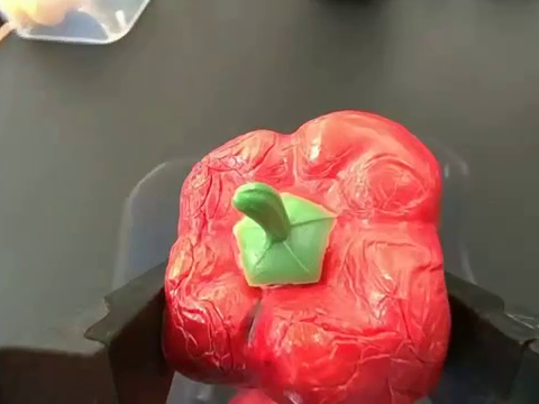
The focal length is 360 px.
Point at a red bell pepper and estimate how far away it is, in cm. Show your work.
Pixel: (310, 253)
Edge pixels: (170, 257), (441, 257)
Size in pixels = 441 - 170 = 271 px
True size ≈ 5.3 cm
Depth = focal length * true size / size in pixels = 360 * 5.3 / 271 = 7.0 cm
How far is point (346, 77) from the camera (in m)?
0.304
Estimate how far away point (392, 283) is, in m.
0.062
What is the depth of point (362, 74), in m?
0.306
